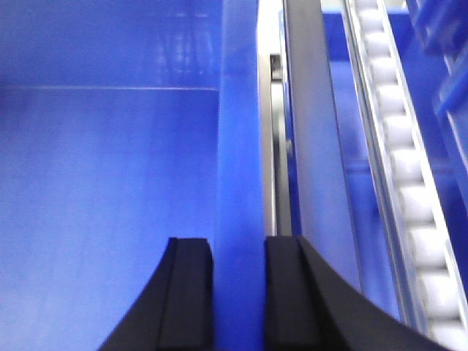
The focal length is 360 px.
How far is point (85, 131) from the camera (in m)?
0.30
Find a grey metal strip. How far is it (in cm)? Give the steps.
Position in the image: (307, 146)
Opposite edges: (295, 149), (339, 143)
Size in pixels = √((339 − 295)² + (149 − 143)²) = 44 px
Actual size ≈ 3.5 cm
Distance = focal length × actual size ÷ size in pixels = 360 × 3.5 ÷ 44 = 28.6 cm
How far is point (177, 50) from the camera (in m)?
0.31
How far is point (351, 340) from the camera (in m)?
0.07
